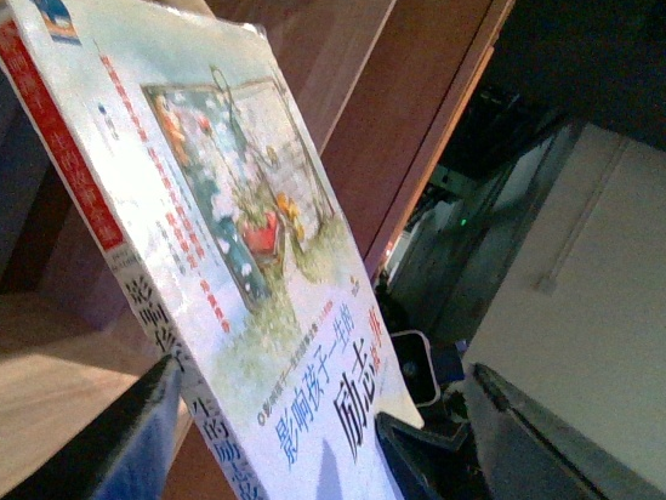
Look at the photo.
- required end effector move to reach the book at (160, 107): Left: 0.041 meters, up: 0.043 meters and forward: 0.061 meters
